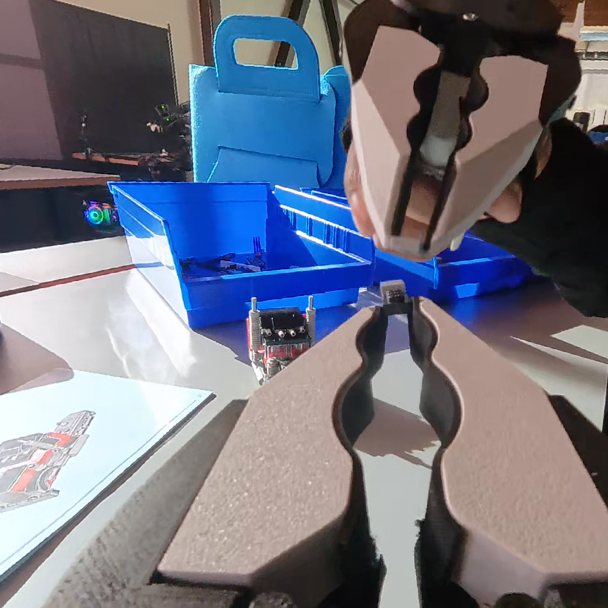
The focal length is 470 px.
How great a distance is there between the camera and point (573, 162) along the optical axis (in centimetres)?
28.0

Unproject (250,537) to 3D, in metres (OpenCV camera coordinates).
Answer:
(-0.007, 0.034, 0.068)

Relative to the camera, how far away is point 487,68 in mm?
174

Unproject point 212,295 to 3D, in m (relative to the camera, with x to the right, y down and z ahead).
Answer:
(-0.074, -0.004, 0.457)

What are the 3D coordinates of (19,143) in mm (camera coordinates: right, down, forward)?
(-1945, -1107, 4055)

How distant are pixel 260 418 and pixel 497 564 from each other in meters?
0.050

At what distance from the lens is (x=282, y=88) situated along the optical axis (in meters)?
0.780

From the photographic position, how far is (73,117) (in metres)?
4.332

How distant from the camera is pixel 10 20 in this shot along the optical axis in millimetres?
3944

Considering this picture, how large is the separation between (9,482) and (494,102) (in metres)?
0.290

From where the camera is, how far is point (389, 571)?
19.8cm

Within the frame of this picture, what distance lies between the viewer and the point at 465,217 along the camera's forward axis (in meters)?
0.136

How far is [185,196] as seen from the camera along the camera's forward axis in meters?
0.703

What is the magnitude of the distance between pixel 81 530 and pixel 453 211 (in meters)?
0.222

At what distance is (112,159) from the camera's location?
3876 millimetres
